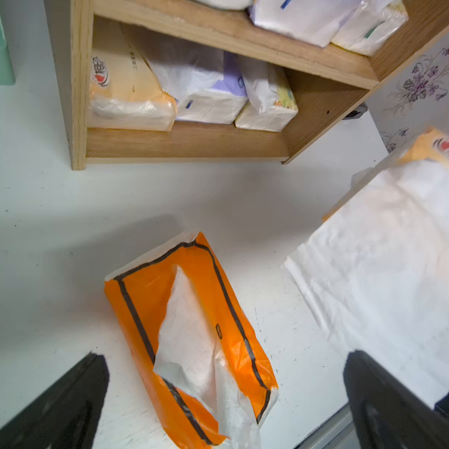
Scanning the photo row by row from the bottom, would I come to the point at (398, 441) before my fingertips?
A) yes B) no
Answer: A
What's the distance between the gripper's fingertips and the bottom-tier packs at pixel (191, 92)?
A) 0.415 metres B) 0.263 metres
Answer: B
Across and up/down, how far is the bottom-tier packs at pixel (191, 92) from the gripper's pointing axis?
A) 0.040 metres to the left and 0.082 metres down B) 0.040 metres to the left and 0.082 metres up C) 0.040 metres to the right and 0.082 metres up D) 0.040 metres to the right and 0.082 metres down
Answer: B
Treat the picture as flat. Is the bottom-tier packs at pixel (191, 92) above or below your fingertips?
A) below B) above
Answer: B
